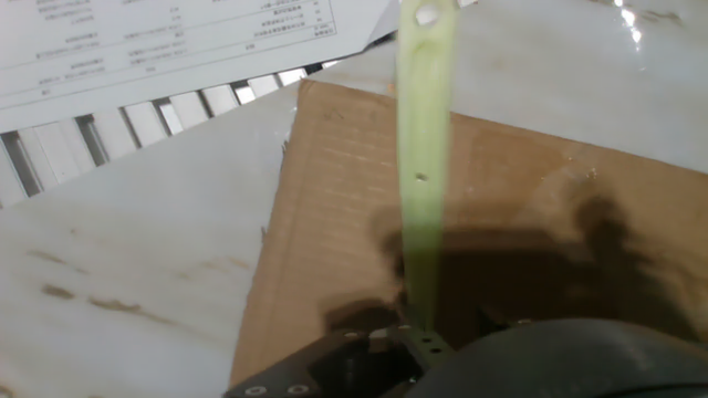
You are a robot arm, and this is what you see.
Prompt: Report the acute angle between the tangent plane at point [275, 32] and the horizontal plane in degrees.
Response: 1 degree

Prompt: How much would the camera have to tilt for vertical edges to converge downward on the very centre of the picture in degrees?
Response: 1 degree

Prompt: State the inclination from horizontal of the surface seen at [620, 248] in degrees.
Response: 1 degree

